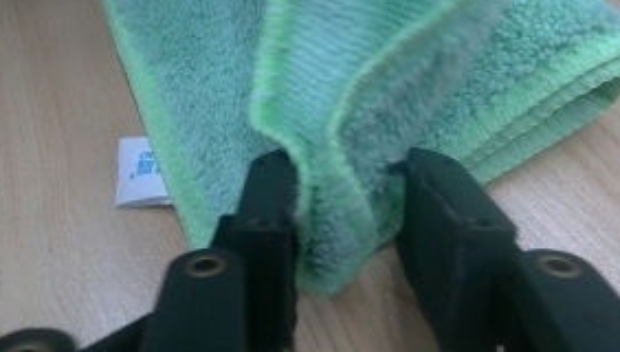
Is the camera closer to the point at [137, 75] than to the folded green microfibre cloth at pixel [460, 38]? Nope.
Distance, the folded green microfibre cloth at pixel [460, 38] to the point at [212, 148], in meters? 0.061m.
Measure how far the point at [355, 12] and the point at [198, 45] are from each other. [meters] 0.071m.
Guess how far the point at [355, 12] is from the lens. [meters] 0.084m.
